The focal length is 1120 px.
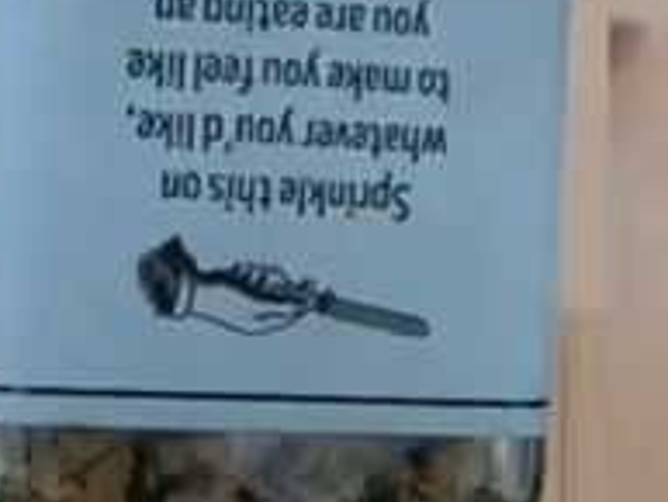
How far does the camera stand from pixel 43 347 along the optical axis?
0.070m

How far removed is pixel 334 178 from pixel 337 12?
0.011m

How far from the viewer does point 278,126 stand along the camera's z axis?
0.076 m

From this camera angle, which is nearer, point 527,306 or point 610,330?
point 527,306

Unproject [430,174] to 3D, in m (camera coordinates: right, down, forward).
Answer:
(0.006, -0.005, 0.079)

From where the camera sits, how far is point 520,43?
8.2 cm

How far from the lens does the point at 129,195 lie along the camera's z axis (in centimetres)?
7.2

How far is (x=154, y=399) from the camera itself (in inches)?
2.83

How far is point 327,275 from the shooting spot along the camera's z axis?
7.6cm

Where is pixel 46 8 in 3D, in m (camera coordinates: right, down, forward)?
(-0.019, -0.016, 0.072)

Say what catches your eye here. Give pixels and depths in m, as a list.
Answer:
- seasoning jar (261, 247): 0.074 m

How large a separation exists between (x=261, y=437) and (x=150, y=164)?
0.063 feet

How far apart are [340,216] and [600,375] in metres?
0.404

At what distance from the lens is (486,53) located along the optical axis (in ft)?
0.265

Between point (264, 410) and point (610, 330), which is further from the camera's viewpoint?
point (610, 330)

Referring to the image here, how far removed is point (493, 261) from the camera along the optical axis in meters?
0.080
